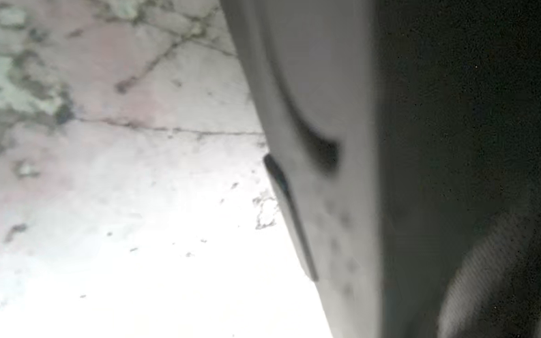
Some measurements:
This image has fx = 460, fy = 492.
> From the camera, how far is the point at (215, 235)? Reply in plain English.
The z-distance from the camera to the point at (215, 235) is 136 mm.
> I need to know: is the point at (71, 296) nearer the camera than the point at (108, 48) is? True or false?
false
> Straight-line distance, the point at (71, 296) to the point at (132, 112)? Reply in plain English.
Going straight from the point at (71, 296) to the point at (132, 112) covers 44 mm.
